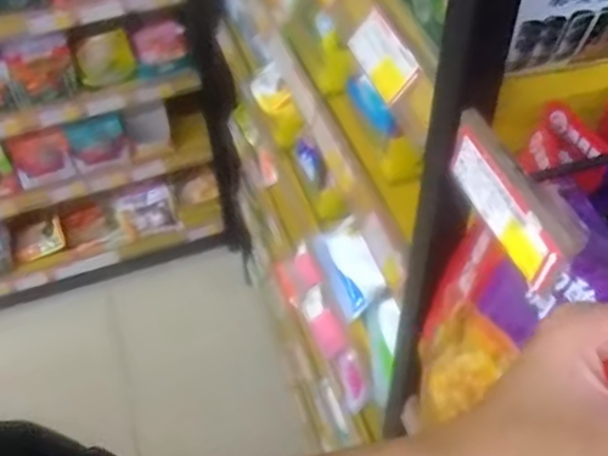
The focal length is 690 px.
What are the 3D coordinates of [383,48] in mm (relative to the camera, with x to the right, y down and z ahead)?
(60, -138, 535)

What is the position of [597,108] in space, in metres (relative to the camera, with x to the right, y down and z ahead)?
(0.204, -0.083, 0.490)

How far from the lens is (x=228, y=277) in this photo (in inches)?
76.11

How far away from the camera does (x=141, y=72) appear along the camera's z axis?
60.54 inches

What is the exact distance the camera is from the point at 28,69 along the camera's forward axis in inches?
56.32

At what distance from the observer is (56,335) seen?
1.929m

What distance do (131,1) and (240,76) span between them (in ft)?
1.029

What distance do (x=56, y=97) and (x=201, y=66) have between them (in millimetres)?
325

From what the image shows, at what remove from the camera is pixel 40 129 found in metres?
1.532

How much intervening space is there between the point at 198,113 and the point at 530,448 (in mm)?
1547

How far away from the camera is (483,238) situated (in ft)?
1.617

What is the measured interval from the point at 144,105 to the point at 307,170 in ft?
2.453

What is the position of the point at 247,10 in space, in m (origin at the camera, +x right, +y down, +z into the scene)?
(-0.096, -0.361, 1.149)

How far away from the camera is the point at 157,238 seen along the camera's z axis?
6.323 ft

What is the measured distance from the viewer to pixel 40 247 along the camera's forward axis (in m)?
1.798

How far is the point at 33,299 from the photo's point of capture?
1996 millimetres
